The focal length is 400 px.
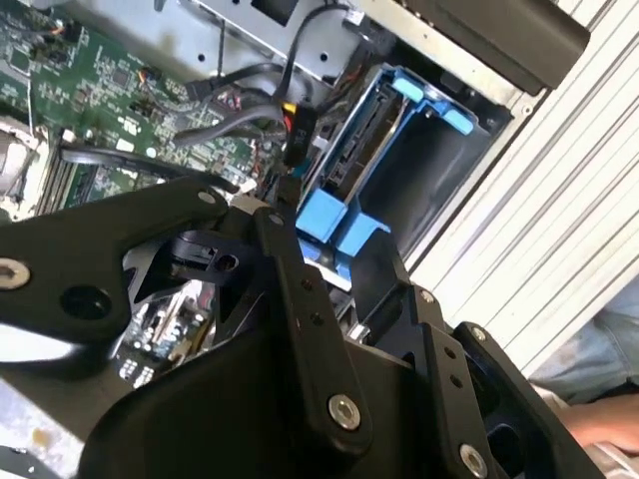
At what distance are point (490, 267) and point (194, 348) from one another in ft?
1.06

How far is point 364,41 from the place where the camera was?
21.2cm

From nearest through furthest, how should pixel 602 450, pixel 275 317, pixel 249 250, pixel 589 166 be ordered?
pixel 275 317
pixel 249 250
pixel 589 166
pixel 602 450

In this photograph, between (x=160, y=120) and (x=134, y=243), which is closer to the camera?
(x=134, y=243)

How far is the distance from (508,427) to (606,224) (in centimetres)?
38.9

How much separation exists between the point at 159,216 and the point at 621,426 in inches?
28.58

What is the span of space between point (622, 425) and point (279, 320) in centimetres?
70.5

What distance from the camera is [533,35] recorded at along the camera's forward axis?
6.86 inches

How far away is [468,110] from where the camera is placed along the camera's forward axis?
20.2 centimetres

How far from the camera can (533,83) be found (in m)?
0.18

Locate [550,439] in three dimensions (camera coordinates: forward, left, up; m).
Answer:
(0.084, -0.050, -0.043)

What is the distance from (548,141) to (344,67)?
225 mm

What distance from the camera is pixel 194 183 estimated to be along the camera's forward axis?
106 millimetres

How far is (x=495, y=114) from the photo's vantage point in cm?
20.1

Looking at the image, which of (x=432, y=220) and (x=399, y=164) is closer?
(x=432, y=220)

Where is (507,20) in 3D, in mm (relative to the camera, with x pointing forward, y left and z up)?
(172, -84, 96)

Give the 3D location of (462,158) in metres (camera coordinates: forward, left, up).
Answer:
(0.233, -0.086, 0.048)

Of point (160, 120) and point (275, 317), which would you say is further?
point (160, 120)

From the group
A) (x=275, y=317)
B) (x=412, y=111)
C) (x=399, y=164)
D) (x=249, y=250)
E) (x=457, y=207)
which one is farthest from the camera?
(x=399, y=164)

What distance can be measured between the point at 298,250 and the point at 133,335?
1.259 feet

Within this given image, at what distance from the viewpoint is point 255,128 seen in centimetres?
34.0

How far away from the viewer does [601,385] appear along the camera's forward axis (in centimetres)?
64.9

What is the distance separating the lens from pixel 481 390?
4.01 inches
